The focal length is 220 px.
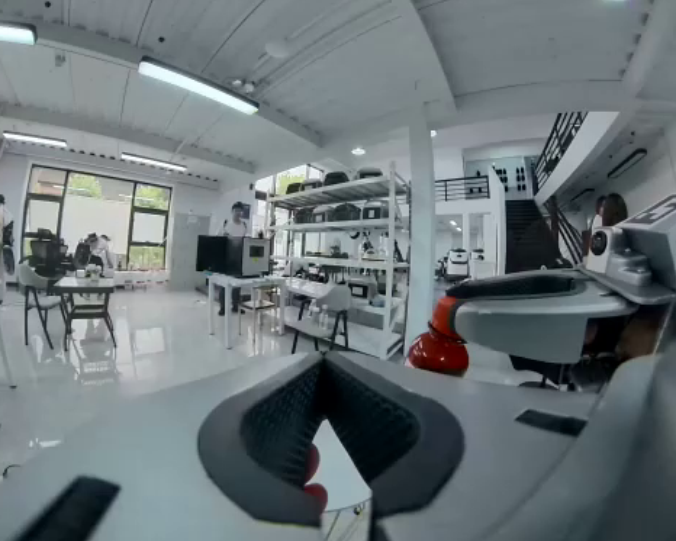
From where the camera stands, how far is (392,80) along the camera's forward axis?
173.0cm

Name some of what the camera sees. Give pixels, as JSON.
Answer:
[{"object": "bottle", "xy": [440, 344]}]

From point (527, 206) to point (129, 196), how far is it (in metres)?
12.708

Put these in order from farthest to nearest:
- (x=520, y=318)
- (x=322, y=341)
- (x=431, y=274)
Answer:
(x=322, y=341)
(x=431, y=274)
(x=520, y=318)

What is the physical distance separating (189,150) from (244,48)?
8.227 feet

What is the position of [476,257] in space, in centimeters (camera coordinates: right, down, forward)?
(453.8, -32.9, 654.3)

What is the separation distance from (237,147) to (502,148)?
34.235 feet

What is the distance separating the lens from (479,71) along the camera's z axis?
1.394 m

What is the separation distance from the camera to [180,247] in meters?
4.514

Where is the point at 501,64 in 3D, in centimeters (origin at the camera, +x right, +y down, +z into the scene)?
(157.1, -184.4, 122.4)

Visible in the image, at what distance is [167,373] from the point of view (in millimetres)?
1607

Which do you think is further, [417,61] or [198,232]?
[198,232]

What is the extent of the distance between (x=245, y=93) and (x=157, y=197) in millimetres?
4203

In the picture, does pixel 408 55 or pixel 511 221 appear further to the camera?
pixel 511 221

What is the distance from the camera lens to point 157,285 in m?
4.273

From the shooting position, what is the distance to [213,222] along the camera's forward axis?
527.8cm

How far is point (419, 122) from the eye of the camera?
2153 mm

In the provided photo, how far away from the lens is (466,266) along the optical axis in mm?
6531
